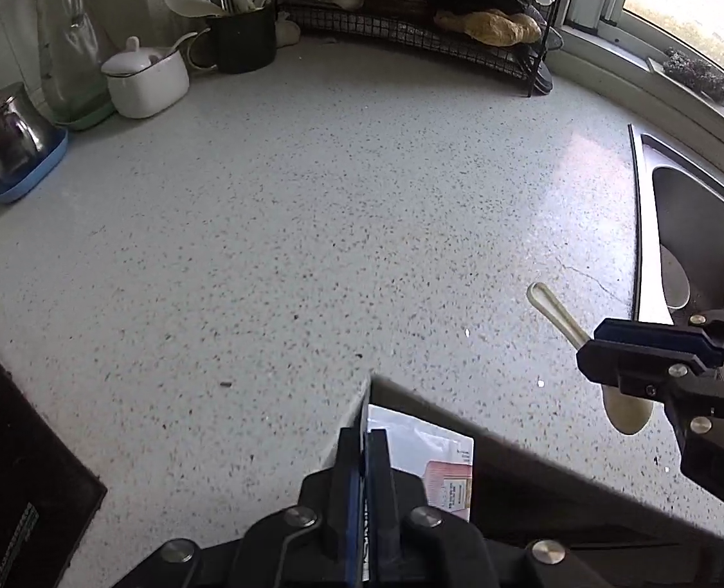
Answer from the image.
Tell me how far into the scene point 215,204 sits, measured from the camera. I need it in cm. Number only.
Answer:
28
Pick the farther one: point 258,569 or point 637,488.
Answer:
point 637,488
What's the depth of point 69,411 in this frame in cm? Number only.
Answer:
18
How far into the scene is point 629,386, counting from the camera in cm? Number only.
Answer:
11
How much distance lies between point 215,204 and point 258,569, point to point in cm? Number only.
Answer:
28
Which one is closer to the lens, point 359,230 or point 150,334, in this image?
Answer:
point 150,334
